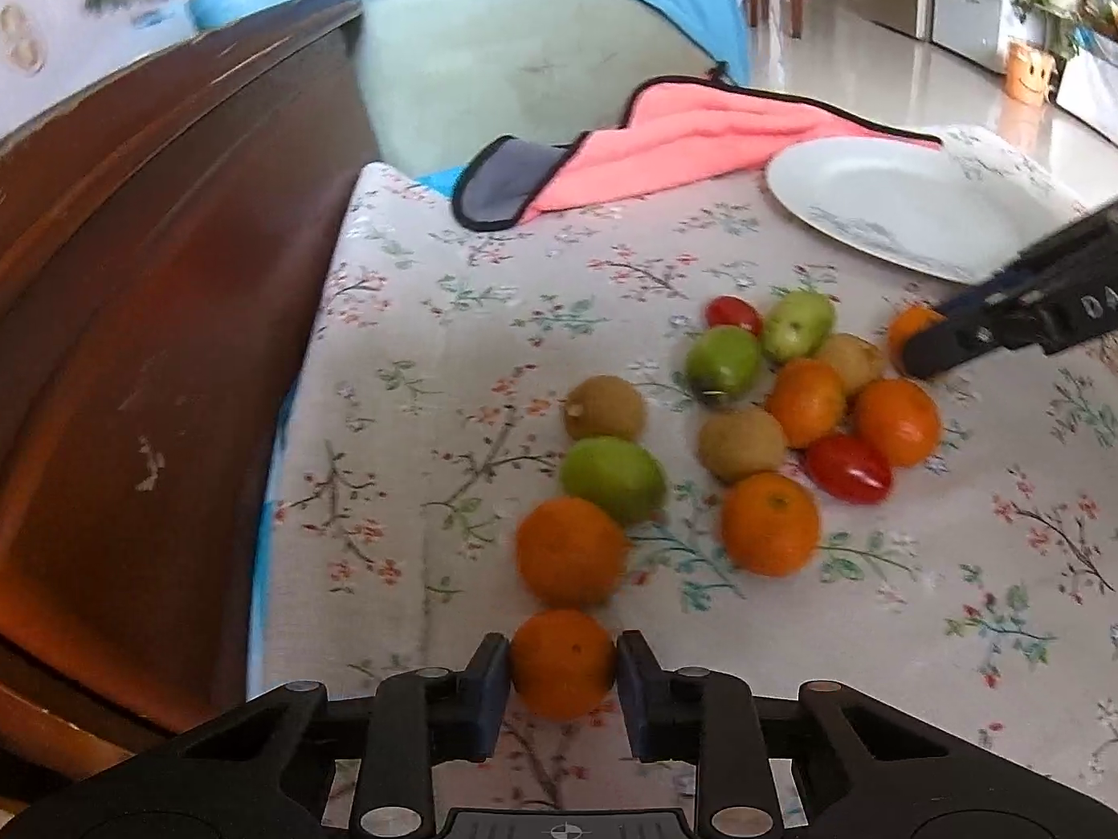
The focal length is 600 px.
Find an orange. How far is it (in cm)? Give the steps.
Pixel: (562, 661)
Endpoints: (563, 609), (563, 722)
Size in pixels = 722 - 609 = 113 px
Physical size ≈ 2.8 cm
Depth = focal length · physical size / size in pixels = 600 · 2.8 / 113 = 14.9 cm
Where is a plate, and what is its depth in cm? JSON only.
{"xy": [903, 196], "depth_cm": 31.2}
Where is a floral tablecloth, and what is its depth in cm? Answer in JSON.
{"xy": [1008, 590], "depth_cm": 16.4}
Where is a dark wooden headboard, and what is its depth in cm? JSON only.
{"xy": [101, 285], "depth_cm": 12.0}
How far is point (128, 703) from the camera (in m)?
0.124
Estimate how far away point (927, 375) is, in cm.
20.4
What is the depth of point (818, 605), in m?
0.175
